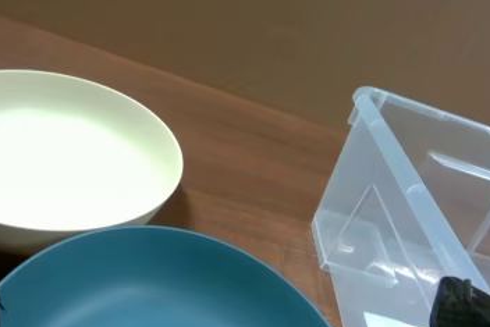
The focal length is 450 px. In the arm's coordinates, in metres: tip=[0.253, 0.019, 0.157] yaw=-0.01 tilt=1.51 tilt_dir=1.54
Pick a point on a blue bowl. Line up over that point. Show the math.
Blue bowl: at (144, 309)
Going straight down, the gripper lands: below the picture
Error right in the picture ~ 0.007 m
Error up in the picture ~ 0.127 m
Picture right, in the arm's axes = (cos(yaw), sin(yaw)) = (cos(-0.01), sin(-0.01)) = (1.000, -0.010)
Picture up, in the arm's axes = (-sin(yaw), cos(yaw)) = (0.010, 1.000)
Move = error right * picture right + error up * picture up = 0.007 * (1.000, -0.010) + 0.127 * (0.010, 1.000) = (0.008, 0.127) m
Target = tip + move = (0.253, 0.019) + (0.008, 0.127) = (0.261, 0.146) m
Distance to move = sqrt(0.008**2 + 0.127**2) = 0.127 m
Lined up already (within 0.02 m)? 0.127 >= 0.02, so no
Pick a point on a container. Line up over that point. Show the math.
Container: at (460, 201)
Going straight down, the gripper lands: below the picture
Error right in the picture ~ 0.291 m
Error up in the picture ~ 0.292 m
Picture right, in the arm's axes = (cos(yaw), sin(yaw)) = (cos(-0.01), sin(-0.01)) = (1.000, -0.010)
Picture up, in the arm's axes = (-sin(yaw), cos(yaw)) = (0.010, 1.000)
Move = error right * picture right + error up * picture up = 0.291 * (1.000, -0.010) + 0.292 * (0.010, 1.000) = (0.294, 0.289) m
Target = tip + move = (0.253, 0.019) + (0.294, 0.289) = (0.547, 0.308) m
Distance to move = sqrt(0.294**2 + 0.289**2) = 0.412 m
Lined up already (within 0.02 m)? 0.412 >= 0.02, so no
